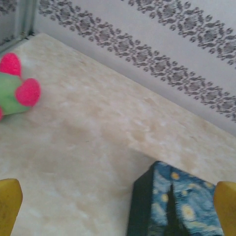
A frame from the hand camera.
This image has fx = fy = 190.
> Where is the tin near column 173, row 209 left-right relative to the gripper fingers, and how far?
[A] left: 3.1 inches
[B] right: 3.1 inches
B
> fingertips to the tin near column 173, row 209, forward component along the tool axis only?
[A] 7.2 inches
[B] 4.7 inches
B
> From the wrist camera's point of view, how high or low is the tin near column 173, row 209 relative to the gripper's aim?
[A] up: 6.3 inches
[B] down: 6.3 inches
B
